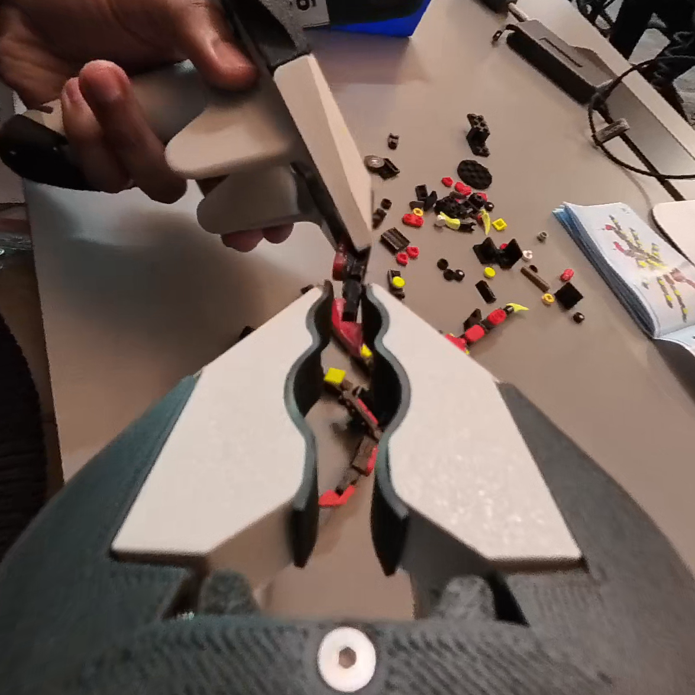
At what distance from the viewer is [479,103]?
0.470m

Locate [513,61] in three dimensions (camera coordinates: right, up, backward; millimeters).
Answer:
(195, 338, -547)

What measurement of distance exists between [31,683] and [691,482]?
36.0cm

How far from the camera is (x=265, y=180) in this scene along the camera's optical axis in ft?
0.612

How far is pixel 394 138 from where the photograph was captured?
0.386 metres

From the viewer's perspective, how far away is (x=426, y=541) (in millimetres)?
70

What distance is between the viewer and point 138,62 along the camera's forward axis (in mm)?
191

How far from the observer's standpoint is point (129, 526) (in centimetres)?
6.8

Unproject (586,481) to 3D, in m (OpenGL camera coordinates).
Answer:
(0.037, -0.021, -0.075)

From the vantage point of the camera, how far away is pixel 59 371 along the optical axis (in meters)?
0.216

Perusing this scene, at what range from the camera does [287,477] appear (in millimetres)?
75

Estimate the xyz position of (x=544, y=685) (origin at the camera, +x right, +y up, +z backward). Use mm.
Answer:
(20, -34, -49)

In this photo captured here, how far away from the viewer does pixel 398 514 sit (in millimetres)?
71
